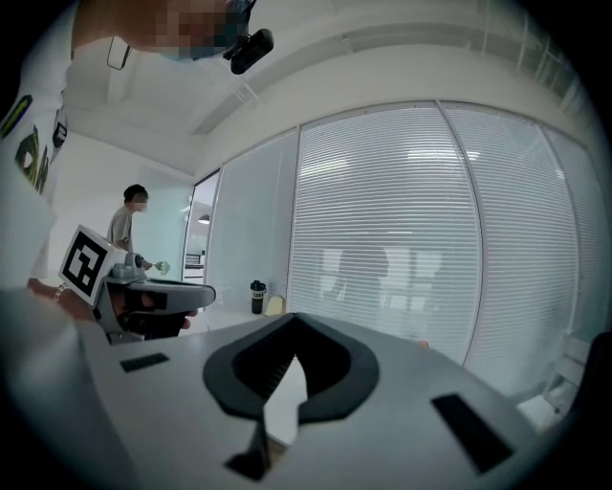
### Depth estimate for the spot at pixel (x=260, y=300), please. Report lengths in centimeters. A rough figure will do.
Approx. 84 cm.

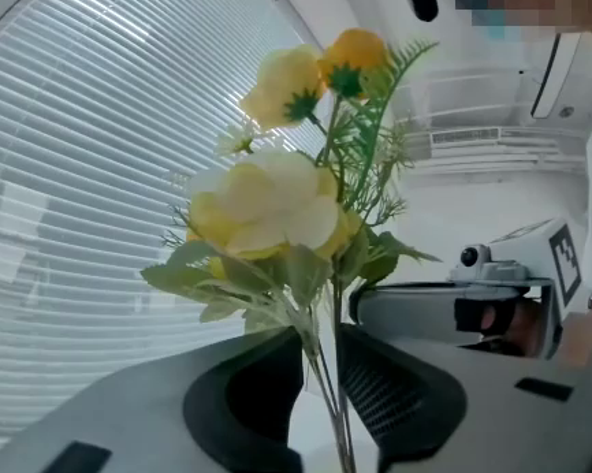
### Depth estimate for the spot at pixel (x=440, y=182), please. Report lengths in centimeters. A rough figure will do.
Approx. 261 cm.

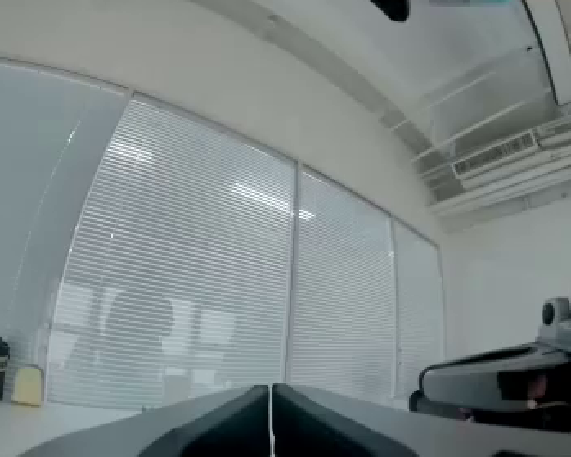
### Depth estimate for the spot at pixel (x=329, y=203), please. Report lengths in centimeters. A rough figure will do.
Approx. 170 cm.

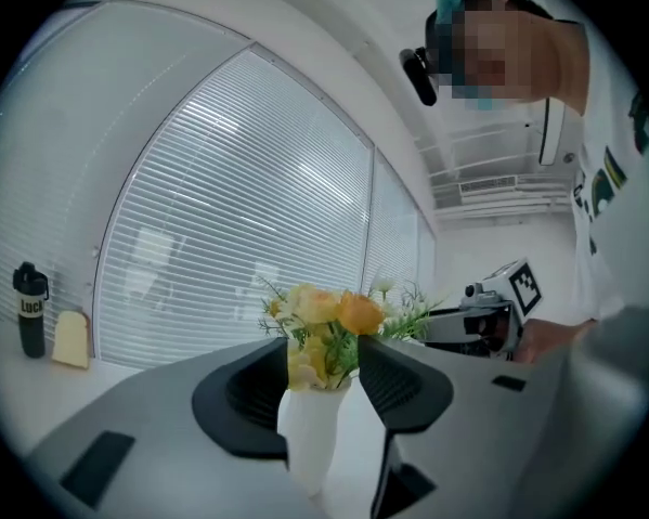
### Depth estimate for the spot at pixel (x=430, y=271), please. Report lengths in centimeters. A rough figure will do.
Approx. 209 cm.

